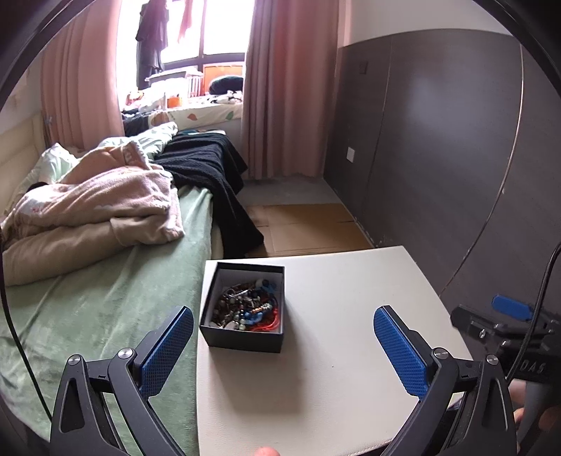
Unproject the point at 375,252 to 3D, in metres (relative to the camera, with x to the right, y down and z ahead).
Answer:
(0.202, 0.019, 0.437)

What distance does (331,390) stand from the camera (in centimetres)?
22.8

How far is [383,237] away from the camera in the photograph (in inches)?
41.25

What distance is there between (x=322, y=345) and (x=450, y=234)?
665 millimetres

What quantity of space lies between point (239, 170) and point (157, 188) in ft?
2.559

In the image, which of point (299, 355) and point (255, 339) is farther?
point (299, 355)

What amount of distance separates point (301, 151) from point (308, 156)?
2.98 inches

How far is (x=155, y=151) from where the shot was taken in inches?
33.59

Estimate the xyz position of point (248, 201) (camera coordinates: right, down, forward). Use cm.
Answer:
(-23.4, -28.8, 145.4)

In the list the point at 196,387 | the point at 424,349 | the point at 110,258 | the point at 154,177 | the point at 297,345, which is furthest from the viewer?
the point at 154,177

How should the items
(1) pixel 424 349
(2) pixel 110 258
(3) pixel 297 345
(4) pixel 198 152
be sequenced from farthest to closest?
1. (4) pixel 198 152
2. (2) pixel 110 258
3. (3) pixel 297 345
4. (1) pixel 424 349

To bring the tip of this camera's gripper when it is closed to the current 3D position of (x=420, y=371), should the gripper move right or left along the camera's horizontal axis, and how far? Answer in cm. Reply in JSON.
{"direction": "right", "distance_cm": 5.2}

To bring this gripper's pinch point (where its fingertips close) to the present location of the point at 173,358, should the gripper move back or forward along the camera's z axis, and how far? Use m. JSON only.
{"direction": "back", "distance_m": 0.052}

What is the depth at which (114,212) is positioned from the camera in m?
0.373

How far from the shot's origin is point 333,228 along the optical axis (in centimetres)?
126.4

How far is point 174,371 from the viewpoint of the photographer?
0.760 feet

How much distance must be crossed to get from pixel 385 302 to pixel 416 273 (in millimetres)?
121

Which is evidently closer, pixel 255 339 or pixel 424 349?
pixel 424 349

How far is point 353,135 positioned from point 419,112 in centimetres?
60.2

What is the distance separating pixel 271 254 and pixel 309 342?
2.598ft

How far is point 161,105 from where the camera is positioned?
1276mm

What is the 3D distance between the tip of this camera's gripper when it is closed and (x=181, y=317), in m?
0.062

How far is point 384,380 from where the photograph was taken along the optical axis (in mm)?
233

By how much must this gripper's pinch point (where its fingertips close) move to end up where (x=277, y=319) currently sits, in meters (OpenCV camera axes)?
(-0.007, 0.068, 0.153)

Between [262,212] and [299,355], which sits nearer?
[299,355]

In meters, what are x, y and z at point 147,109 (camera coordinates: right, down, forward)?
(-1.309, -1.301, 1.485)

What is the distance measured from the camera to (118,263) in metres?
0.361
